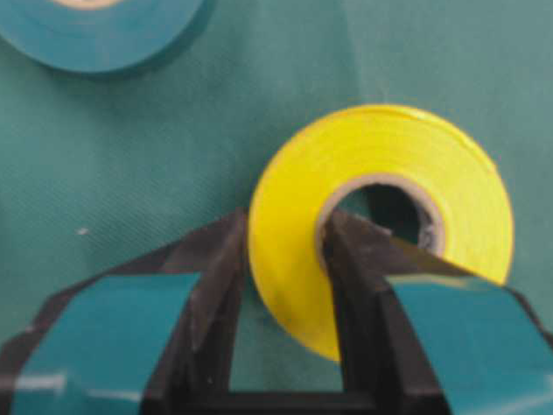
Q: Estimate the camera's range to the yellow roll near [382, 164].
A. 23.0 centimeters
B. 14.0 centimeters
A: B
Q: Does the spot at [106, 266] lie farther from the camera than the spot at [452, 220]?
A. No
B. Yes
A: B
Q: What's the camera depth reading for the spot at [203, 317]?
A. 15.8 centimeters
B. 10.4 centimeters
A: B
Q: Find the distance between the spot at [367, 320] and the camera.
A. 9.5 centimeters
B. 15.0 centimeters
A: A
Q: In three-dimensional space, how far apart are the yellow roll near [382, 164] and the spot at [484, 122]?
A. 20.6 centimeters
B. 5.0 centimeters
C. 41.7 centimeters
D. 10.2 centimeters
A: B
Q: Quick one: depth of the spot at [484, 122]?
A. 17.1 centimeters
B. 11.2 centimeters
C. 26.2 centimeters
D. 7.3 centimeters
A: A
Q: Give me the range from the camera to the spot at [540, 286].
A. 25.2 centimeters
B. 36.4 centimeters
C. 17.5 centimeters
A: C
Q: So how far away from us is the spot at [119, 89] in this picture?
A. 4.3 centimeters
B. 8.5 centimeters
C. 17.0 centimeters
D. 33.7 centimeters
A: C
